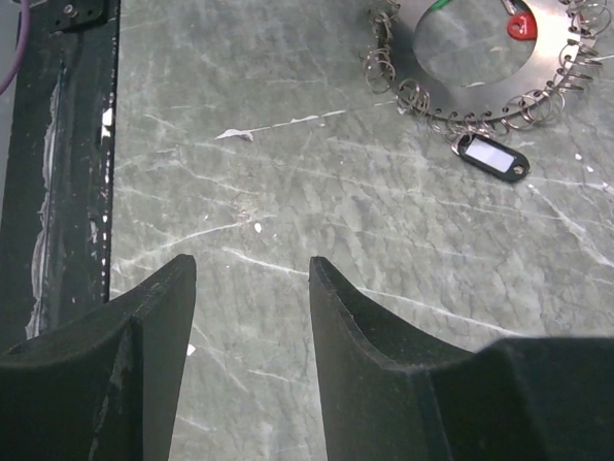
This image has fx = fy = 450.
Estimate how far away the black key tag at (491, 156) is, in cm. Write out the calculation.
Real size ≈ 5.1 cm
Edges: (456, 140), (527, 173)
Size in the image = √((527 - 456)² + (173 - 140)²) = 78 px
Distance = focal length × real size / size in the image = 450 × 5.1 / 78 = 29.4 cm
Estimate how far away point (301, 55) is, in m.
0.383
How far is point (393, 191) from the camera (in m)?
0.328
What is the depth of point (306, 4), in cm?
39.6
